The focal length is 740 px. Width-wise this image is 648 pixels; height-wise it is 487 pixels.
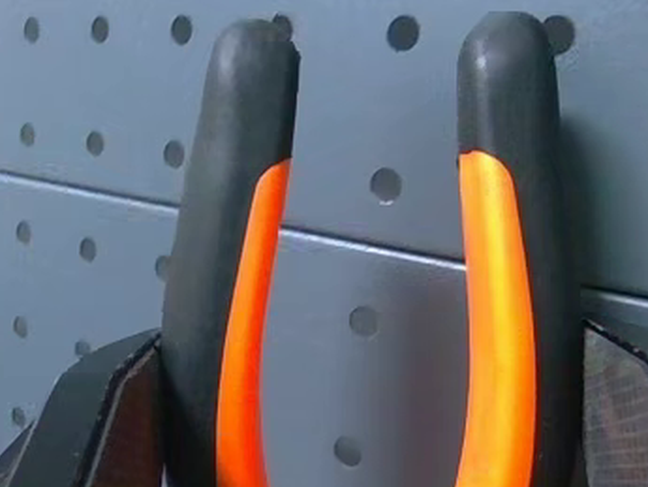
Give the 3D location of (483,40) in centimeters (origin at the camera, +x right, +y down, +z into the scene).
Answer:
(2.0, -2.5, 9.5)

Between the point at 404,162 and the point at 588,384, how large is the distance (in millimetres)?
49

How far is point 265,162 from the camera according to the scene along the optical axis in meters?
0.089

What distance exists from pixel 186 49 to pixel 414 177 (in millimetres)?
56

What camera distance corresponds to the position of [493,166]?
0.300 feet

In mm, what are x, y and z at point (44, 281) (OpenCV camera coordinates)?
(-67, 9, 175)

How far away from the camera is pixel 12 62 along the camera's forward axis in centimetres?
17.7

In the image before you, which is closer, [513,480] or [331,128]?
[513,480]

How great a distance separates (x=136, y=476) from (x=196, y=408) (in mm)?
11

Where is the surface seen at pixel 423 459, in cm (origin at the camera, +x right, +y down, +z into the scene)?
(1.7, 3.7, 12.4)

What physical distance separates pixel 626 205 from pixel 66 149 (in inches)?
4.73

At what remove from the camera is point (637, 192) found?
4.15 inches

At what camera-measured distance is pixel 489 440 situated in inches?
3.38

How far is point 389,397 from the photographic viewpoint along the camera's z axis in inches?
5.02

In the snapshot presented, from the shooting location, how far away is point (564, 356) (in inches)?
3.53

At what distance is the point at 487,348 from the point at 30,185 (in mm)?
128

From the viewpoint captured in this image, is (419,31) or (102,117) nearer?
(419,31)

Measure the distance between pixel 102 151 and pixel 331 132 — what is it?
59mm

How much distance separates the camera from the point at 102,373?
77 millimetres

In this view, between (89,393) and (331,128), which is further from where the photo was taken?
(331,128)

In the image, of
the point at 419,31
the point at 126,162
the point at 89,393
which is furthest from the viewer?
the point at 126,162

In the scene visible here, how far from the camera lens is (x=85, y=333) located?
6.62 inches

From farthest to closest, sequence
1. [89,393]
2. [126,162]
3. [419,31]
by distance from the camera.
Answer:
[126,162], [419,31], [89,393]
